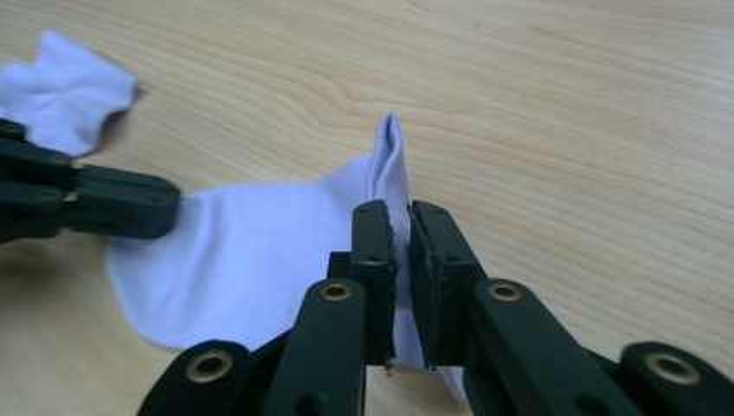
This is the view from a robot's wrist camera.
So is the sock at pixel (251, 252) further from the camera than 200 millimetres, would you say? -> no
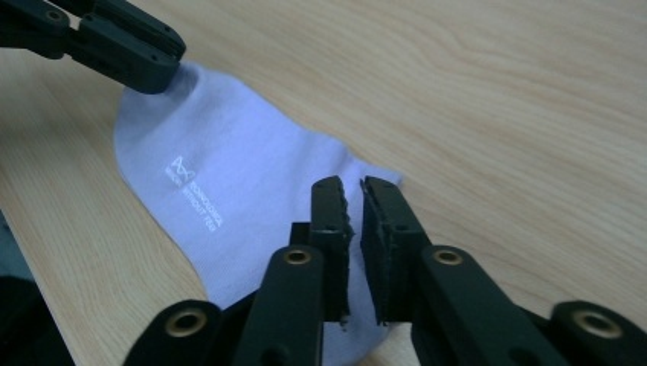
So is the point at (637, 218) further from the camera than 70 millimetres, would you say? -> yes
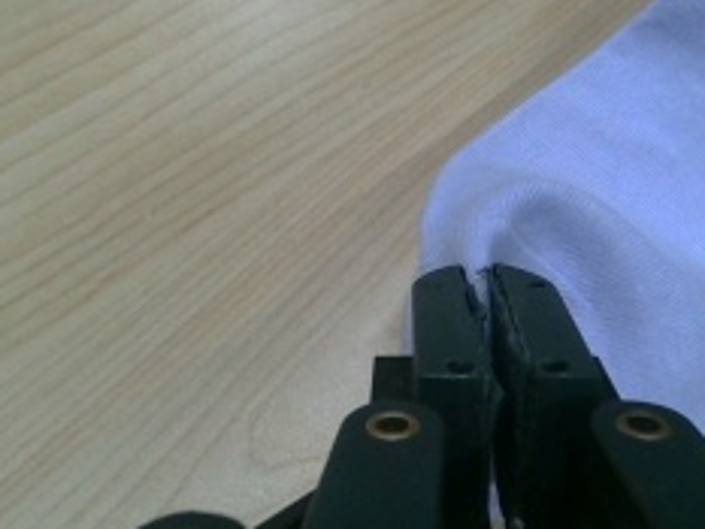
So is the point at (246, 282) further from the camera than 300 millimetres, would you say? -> no
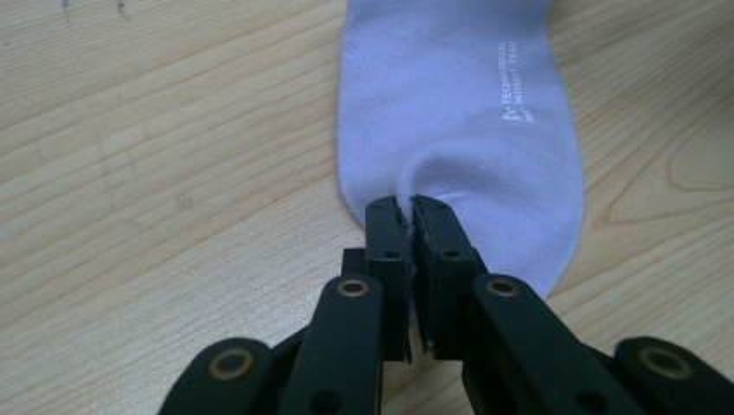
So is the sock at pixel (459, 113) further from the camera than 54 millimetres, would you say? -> yes
